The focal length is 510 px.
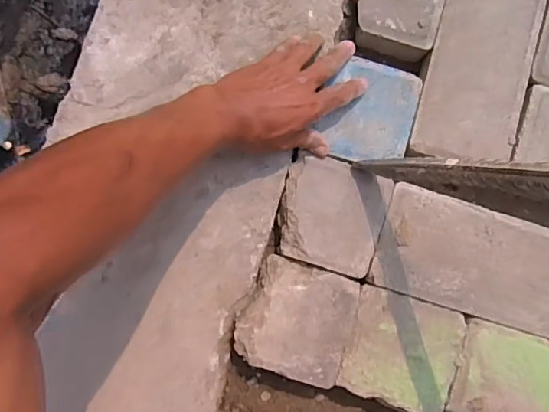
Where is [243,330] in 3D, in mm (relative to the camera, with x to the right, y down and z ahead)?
(-27, 116, 497)

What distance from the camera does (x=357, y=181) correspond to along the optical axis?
498 mm

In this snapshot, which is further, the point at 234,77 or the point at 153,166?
the point at 234,77

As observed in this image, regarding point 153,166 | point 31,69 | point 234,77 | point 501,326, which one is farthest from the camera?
point 31,69

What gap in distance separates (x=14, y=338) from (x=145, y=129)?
15.1 centimetres

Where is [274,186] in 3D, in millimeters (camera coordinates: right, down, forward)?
(1, -20, 508)

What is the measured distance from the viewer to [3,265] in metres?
0.23

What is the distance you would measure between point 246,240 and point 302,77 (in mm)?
162

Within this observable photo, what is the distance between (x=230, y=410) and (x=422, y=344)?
0.20 metres

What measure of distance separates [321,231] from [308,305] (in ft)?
0.23

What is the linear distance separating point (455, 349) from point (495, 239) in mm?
113

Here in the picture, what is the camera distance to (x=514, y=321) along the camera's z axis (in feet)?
1.58

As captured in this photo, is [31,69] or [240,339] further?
[31,69]

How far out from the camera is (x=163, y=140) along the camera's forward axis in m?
0.34

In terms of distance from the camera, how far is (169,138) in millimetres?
350

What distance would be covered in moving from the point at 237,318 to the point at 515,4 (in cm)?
42.4

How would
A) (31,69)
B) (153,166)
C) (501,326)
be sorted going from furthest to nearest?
(31,69)
(501,326)
(153,166)

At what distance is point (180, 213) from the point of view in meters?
0.50

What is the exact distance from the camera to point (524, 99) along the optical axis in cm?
49.7

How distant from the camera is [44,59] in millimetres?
883

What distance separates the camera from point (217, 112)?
397 mm

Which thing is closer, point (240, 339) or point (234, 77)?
point (234, 77)

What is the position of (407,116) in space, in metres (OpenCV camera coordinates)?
(0.134, -0.090, 0.499)
